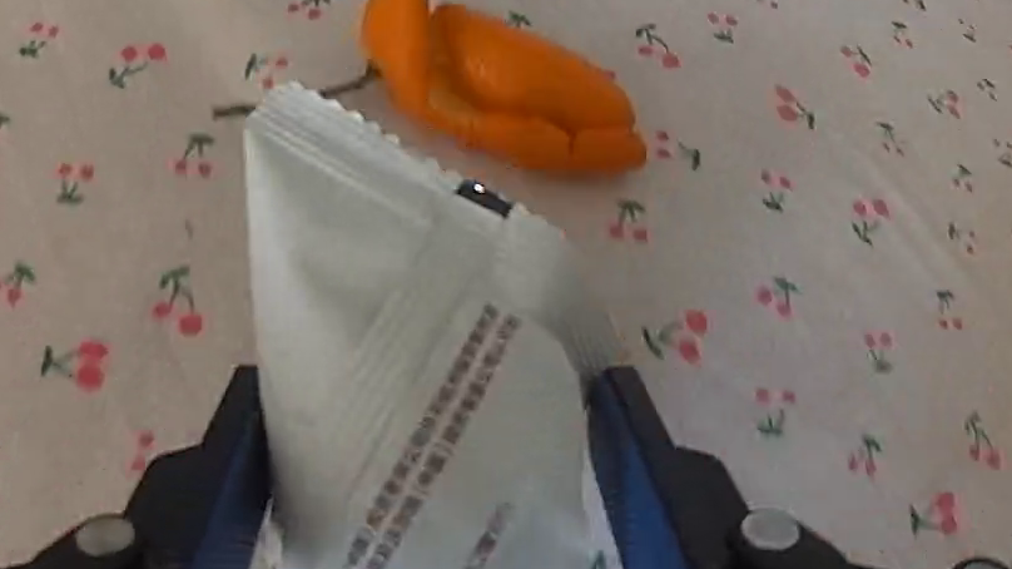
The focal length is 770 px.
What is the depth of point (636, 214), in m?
0.189
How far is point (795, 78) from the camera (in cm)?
22.4
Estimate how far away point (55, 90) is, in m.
0.194
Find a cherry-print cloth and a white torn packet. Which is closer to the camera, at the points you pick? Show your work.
Cherry-print cloth: pixel (921, 258), depth ≈ 19.4 cm
White torn packet: pixel (435, 337), depth ≈ 10.0 cm
Comparison: 10.0 < 19.4
Closer to the camera: white torn packet
